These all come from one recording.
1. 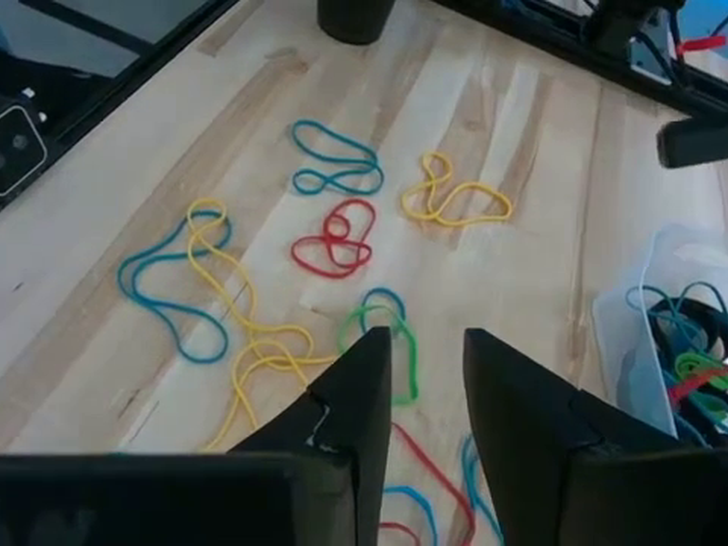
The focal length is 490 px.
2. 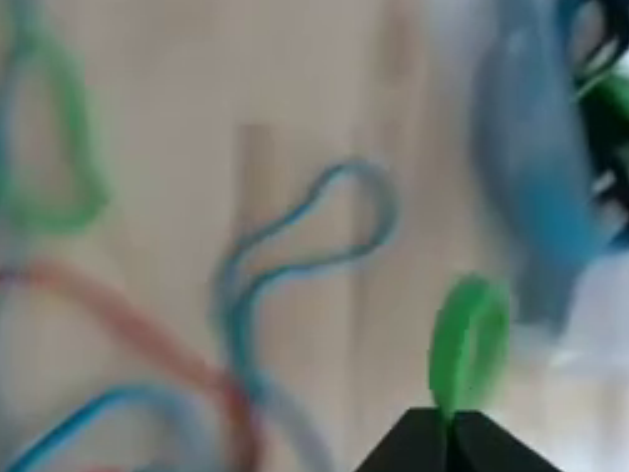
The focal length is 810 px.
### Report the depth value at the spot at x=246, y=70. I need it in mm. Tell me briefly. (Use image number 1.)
Approximately 424 mm.

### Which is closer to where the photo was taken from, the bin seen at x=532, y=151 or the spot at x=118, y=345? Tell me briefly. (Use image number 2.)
The spot at x=118, y=345 sits closer.

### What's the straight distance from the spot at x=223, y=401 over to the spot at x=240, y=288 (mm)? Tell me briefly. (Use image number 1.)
It comes to 71 mm.

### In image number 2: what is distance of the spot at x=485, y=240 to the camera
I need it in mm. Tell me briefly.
It's about 299 mm away.

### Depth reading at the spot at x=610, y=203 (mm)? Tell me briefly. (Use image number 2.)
Around 304 mm.

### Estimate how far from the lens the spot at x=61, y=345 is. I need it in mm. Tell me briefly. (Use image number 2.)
I'd estimate 207 mm.

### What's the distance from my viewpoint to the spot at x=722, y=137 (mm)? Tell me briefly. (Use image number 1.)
Maybe 206 mm.

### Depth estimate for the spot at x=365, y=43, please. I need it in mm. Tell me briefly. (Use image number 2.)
Looks like 292 mm.

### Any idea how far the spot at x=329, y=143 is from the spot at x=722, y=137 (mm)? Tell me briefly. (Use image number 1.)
Somewhere around 270 mm.

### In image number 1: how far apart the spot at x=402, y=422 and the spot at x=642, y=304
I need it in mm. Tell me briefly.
The distance is about 217 mm.

